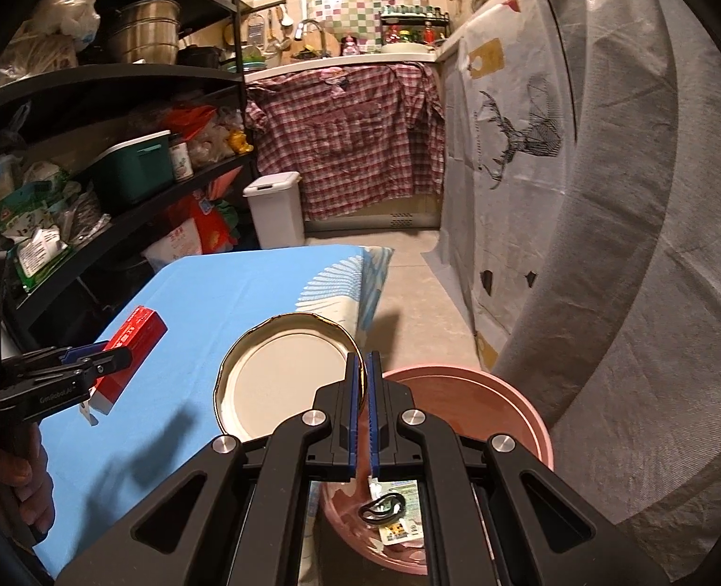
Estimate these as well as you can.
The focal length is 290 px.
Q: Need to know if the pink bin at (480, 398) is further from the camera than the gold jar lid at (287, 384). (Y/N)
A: Y.
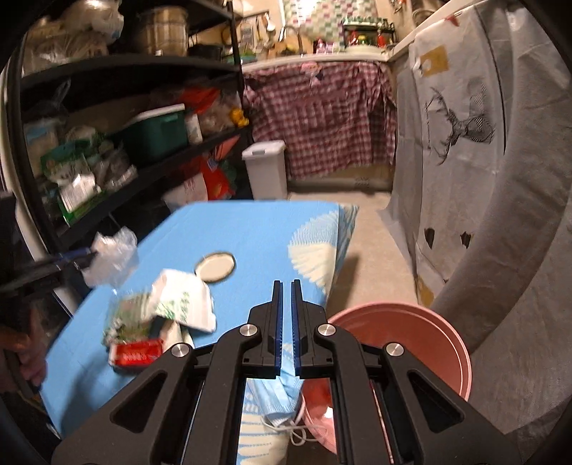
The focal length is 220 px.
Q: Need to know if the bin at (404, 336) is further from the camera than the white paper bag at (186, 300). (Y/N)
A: Y.
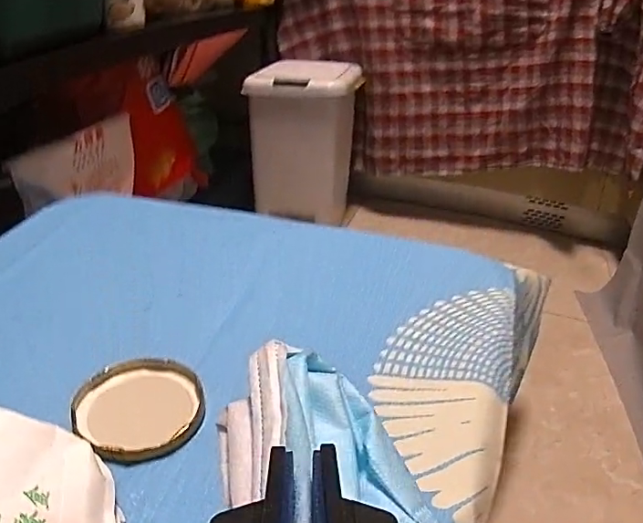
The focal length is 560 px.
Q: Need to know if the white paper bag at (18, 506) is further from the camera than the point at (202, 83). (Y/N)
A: N.
